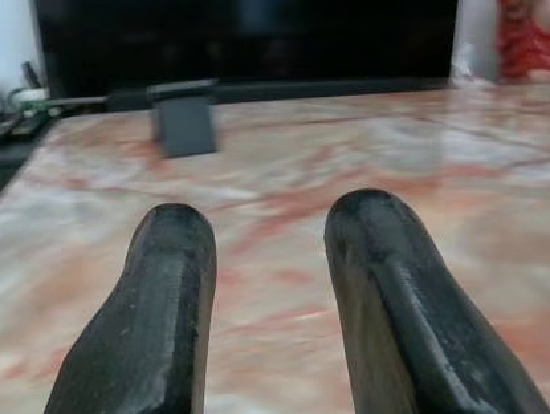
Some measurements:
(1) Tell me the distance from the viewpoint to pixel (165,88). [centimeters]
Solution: ~58.5 centimeters
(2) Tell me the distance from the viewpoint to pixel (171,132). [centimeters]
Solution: ~58.4 centimeters
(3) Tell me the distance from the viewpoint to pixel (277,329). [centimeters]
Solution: ~30.5 centimeters
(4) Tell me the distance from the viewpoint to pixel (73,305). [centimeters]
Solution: ~32.8 centimeters
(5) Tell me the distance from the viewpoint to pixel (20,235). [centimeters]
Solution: ~41.8 centimeters
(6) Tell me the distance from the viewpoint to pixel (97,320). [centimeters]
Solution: ~6.9 centimeters
